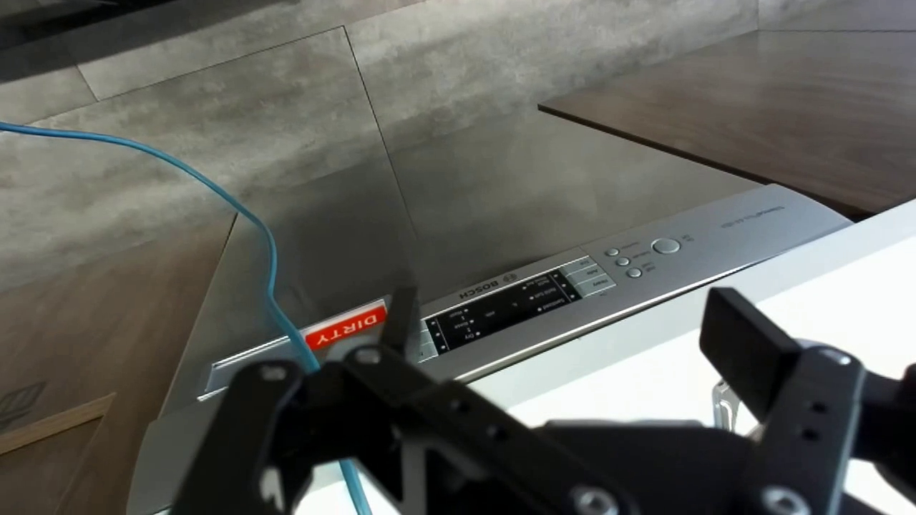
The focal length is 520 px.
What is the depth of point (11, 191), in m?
0.968
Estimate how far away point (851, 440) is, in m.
0.084
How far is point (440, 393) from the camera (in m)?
0.096
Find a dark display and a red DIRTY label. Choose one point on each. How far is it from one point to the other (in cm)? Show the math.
Dark display: pixel (542, 294), depth ≈ 40.9 cm
Red DIRTY label: pixel (358, 322), depth ≈ 44.0 cm
Difference across the image ≈ 15.2 cm
Depth difference = 44.0 − 40.9 = 3.1 cm
Total distance = √(difference across the image² + depth difference²) = √(15.2² + 3.1²) = 15.5 cm
